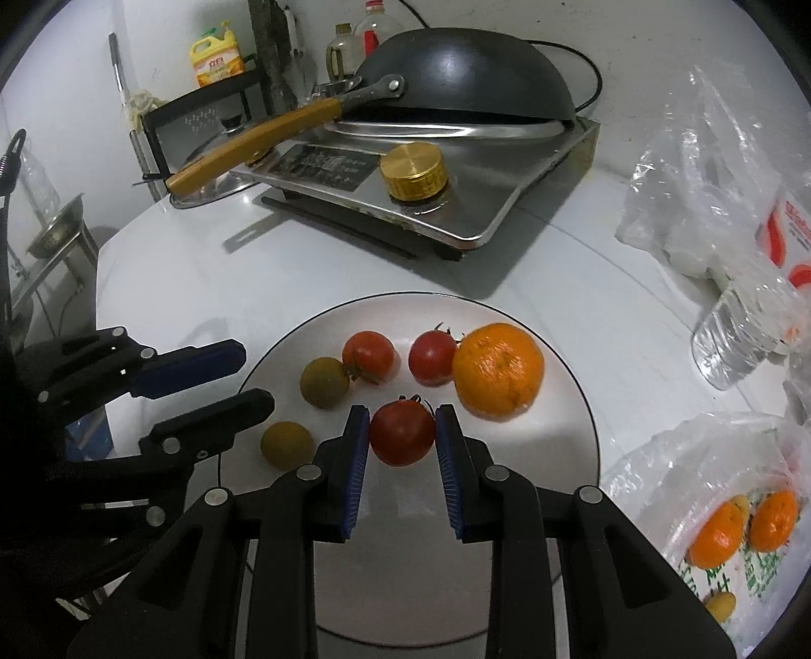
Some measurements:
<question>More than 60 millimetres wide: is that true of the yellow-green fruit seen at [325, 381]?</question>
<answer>No</answer>
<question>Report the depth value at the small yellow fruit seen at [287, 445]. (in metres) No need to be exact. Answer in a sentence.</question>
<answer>Measured from the camera, the small yellow fruit seen at [287, 445] is 0.13 metres away.</answer>
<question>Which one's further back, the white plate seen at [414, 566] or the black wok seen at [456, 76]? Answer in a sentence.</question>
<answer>Of the white plate seen at [414, 566] and the black wok seen at [456, 76], the one sitting further away is the black wok.</answer>
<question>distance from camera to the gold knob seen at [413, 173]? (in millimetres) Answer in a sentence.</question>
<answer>In this image, the depth of the gold knob seen at [413, 173] is roughly 159 millimetres.</answer>
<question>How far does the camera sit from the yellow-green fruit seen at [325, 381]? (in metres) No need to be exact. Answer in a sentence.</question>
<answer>From the lens, the yellow-green fruit seen at [325, 381] is about 0.15 metres away.</answer>
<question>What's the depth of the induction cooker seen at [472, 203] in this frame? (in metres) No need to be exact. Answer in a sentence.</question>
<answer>In this image, the depth of the induction cooker seen at [472, 203] is roughly 0.17 metres.</answer>
